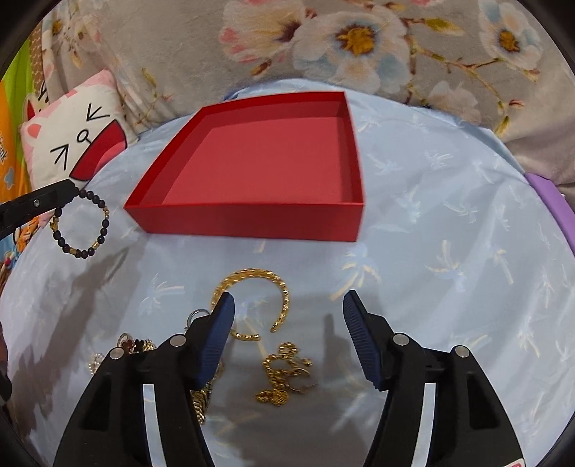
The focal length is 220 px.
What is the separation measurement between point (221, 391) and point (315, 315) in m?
0.086

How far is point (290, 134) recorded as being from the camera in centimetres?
29.9

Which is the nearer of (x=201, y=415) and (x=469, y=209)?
(x=201, y=415)

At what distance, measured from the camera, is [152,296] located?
0.564ft

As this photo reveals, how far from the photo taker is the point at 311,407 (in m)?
0.110

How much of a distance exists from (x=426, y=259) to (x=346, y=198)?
0.099 metres

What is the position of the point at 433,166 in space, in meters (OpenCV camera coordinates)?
(0.192, -0.100, 0.238)

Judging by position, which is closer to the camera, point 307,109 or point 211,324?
point 211,324

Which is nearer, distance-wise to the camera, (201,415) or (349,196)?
(201,415)

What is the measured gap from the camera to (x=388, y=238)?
18.9cm

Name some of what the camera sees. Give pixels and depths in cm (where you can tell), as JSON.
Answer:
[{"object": "red box", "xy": [251, 223], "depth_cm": 18.3}, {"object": "bracelet", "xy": [84, 226]}, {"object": "gold open bangle", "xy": [259, 283]}]

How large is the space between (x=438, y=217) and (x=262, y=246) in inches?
7.36

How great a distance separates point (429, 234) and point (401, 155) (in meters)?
0.130

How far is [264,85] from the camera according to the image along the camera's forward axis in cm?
36.9

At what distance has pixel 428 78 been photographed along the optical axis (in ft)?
0.875

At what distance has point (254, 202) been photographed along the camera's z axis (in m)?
0.162

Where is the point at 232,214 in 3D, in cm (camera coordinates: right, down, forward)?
(-4.6, -2.2, 17.6)

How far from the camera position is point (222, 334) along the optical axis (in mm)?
93
